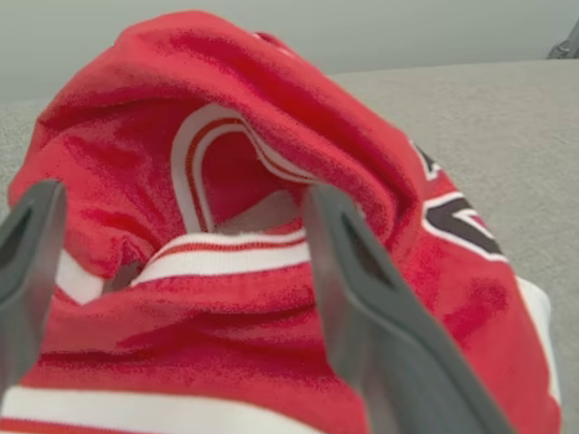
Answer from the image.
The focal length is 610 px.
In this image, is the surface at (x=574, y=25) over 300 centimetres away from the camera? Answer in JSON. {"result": false}
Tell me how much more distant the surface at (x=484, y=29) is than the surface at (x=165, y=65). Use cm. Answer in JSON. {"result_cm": 83.3}
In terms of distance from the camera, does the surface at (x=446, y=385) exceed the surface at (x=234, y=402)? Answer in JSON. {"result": false}
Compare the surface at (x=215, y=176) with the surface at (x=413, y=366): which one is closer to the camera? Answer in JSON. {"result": "surface at (x=413, y=366)"}
